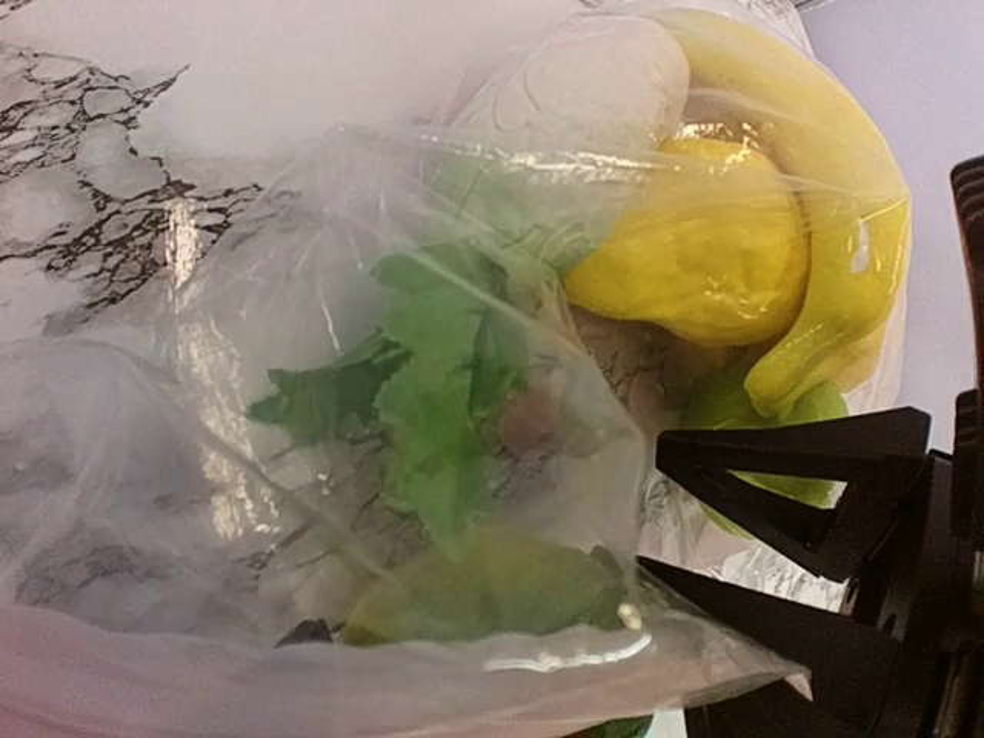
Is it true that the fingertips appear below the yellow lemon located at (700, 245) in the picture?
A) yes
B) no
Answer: A
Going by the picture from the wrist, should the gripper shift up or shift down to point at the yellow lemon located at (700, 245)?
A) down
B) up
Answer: B
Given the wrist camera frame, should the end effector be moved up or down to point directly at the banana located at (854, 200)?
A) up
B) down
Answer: A
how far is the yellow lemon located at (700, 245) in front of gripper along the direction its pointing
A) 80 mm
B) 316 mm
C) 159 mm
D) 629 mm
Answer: A
